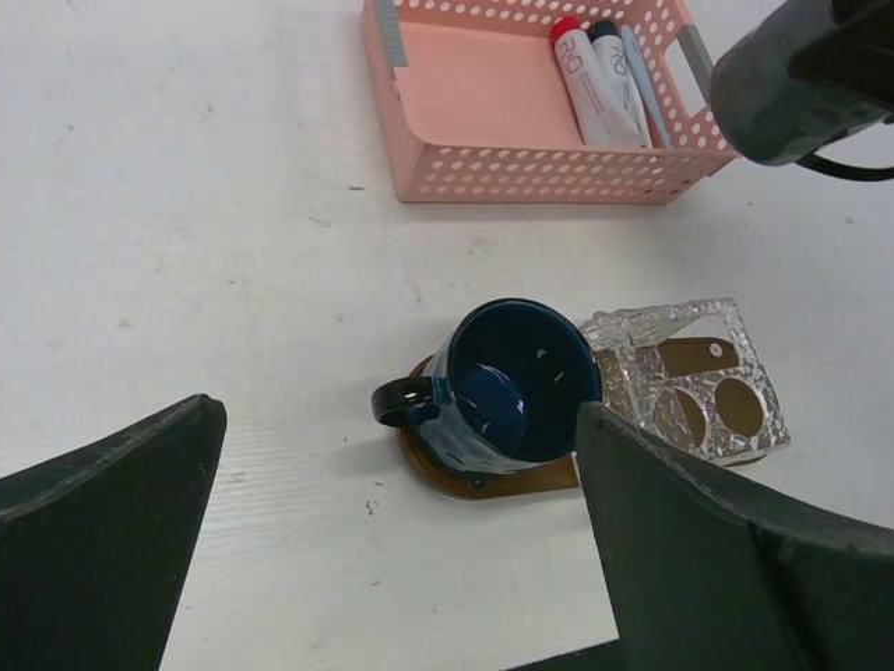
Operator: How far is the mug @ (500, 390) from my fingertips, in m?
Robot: 0.247
